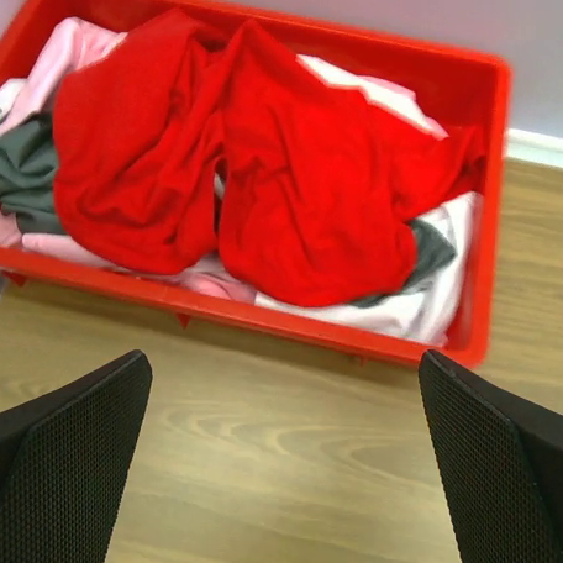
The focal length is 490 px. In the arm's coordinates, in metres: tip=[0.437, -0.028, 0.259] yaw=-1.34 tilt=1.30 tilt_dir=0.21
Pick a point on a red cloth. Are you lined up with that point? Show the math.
Red cloth: pixel (330, 175)
Going straight down, the gripper lands at: (278, 458)
Offset right in the picture ≈ 0.037 m
Offset up in the picture ≈ 0.198 m
Picture right, in the arm's axes = (cos(yaw), sin(yaw)) = (cos(-1.34), sin(-1.34)) = (0.229, -0.973)
Picture up, in the arm's axes = (-sin(yaw), cos(yaw)) = (0.973, 0.229)
Move = offset right × picture right + offset up × picture up = 0.037 × (0.229, -0.973) + 0.198 × (0.973, 0.229) = (0.201, 0.009) m
Goal = tip + move = (0.437, -0.028) + (0.201, 0.009) = (0.638, -0.019) m
Distance to move = √(0.201² + 0.009²) = 0.201 m
Lined up (within 0.02 m)? 0.201 ≥ 0.02, so no
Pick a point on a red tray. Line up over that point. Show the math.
Red tray: pixel (462, 85)
Going straight down, the gripper lands at: (278, 458)
Offset right in the picture ≈ 0.162 m
Offset up in the picture ≈ 0.314 m
Picture right, in the arm's axes = (cos(yaw), sin(yaw)) = (cos(-1.34), sin(-1.34)) = (0.229, -0.973)
Picture up, in the arm's axes = (-sin(yaw), cos(yaw)) = (0.973, 0.229)
Move = offset right × picture right + offset up × picture up = 0.162 × (0.229, -0.973) + 0.314 × (0.973, 0.229) = (0.343, -0.086) m
Goal = tip + move = (0.437, -0.028) + (0.343, -0.086) = (0.780, -0.114) m
Distance to move = √(0.343² + (-0.086)²) = 0.354 m
Lined up already (within 0.02 m)? 0.354 ≥ 0.02, so no
